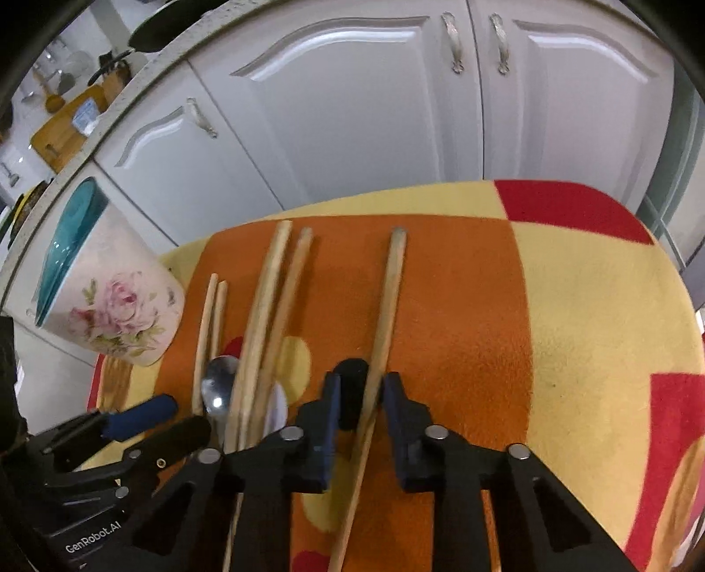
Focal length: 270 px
nearer to lens (point column 347, row 100 / the single chopstick seen at column 388, row 299) = The single chopstick seen at column 388, row 299.
